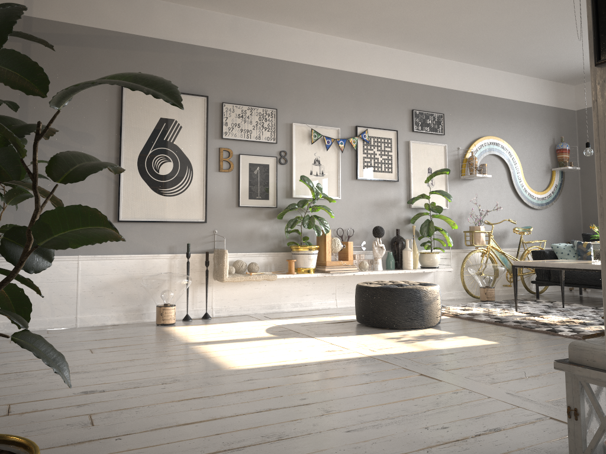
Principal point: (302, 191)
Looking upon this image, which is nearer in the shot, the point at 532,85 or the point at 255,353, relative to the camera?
the point at 255,353

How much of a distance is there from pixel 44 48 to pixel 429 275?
468 cm

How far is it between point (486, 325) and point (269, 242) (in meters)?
2.17

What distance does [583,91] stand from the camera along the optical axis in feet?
25.2

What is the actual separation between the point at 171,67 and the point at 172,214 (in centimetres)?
140

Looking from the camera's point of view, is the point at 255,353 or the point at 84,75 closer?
the point at 255,353

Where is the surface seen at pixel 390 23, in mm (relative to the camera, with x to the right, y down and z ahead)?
(931, -1775, 5547)

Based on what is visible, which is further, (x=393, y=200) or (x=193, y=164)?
(x=393, y=200)

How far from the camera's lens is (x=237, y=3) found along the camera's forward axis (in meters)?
5.06

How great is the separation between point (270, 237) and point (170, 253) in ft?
3.32

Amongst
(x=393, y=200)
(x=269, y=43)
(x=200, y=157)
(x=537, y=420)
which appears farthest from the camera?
(x=393, y=200)

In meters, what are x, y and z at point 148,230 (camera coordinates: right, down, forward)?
(-1.40, 0.36, 4.75)

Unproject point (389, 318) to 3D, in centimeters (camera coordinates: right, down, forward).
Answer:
(69, 102, 419)

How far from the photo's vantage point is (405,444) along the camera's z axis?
1.85 meters

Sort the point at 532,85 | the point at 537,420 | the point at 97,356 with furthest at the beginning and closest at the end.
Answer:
the point at 532,85 → the point at 97,356 → the point at 537,420

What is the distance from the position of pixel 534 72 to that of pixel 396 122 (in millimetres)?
2426

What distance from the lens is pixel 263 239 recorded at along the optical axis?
528 cm

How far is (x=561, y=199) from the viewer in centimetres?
747

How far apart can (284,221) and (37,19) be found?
2.89 metres

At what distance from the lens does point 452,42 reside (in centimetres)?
609

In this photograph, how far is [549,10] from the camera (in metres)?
5.24

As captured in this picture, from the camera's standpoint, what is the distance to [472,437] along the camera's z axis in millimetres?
1912

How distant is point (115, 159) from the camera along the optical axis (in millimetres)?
4671
